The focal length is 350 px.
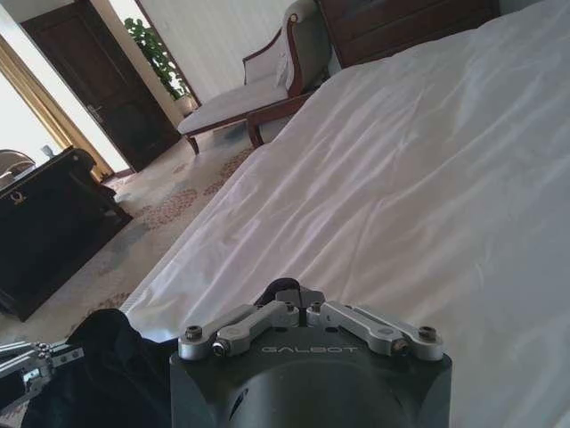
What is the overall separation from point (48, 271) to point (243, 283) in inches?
111.69

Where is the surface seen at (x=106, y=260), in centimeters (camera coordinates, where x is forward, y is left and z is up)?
(278.5, 139.8, -34.6)

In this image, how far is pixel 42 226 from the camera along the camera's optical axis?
9.120 feet

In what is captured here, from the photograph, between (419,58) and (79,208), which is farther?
(79,208)

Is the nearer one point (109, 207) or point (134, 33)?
point (109, 207)

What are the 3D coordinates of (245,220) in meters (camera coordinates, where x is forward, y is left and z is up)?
(0.798, 0.081, -0.007)

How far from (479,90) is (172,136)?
475.9cm

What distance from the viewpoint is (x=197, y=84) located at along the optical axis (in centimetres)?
424.5

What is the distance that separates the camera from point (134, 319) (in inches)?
25.63

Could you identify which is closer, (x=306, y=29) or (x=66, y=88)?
(x=306, y=29)

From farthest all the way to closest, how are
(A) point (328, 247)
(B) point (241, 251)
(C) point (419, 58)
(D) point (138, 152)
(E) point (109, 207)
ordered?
(D) point (138, 152)
(E) point (109, 207)
(C) point (419, 58)
(B) point (241, 251)
(A) point (328, 247)

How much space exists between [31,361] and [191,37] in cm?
419.9

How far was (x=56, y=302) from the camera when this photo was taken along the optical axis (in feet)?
8.523

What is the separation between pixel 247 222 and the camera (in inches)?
31.05

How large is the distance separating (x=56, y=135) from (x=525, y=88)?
5284 millimetres

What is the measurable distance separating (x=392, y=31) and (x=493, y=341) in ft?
9.014

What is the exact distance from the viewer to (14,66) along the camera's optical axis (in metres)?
4.188

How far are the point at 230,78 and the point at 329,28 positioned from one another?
1.585 metres

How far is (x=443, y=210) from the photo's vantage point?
0.539 meters

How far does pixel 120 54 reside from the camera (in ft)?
14.737

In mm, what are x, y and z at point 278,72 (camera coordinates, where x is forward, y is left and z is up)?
(3107, 22, 1296)

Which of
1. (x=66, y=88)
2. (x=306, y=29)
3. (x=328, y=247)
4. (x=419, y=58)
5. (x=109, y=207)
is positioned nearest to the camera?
(x=328, y=247)

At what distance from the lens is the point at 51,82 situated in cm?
417.9
